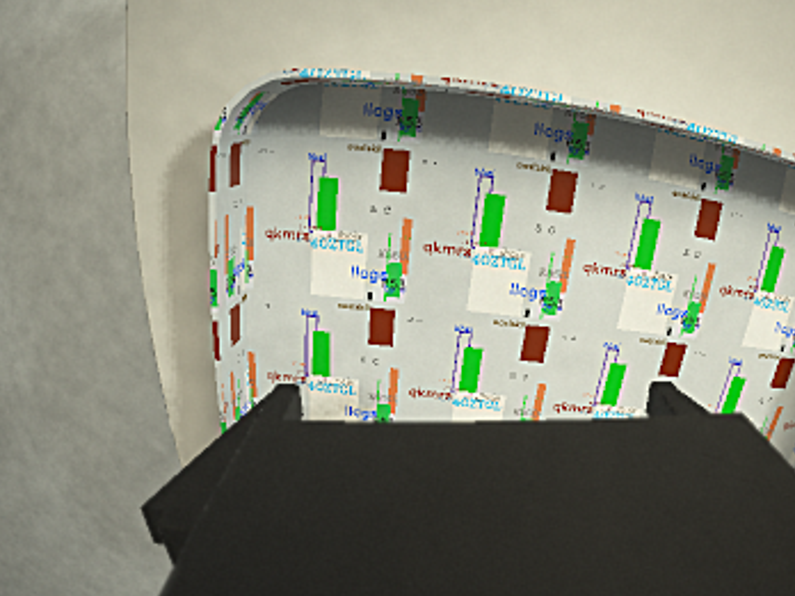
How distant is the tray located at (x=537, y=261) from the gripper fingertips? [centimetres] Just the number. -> 8.6
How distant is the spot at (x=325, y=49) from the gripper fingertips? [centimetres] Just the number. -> 13.7
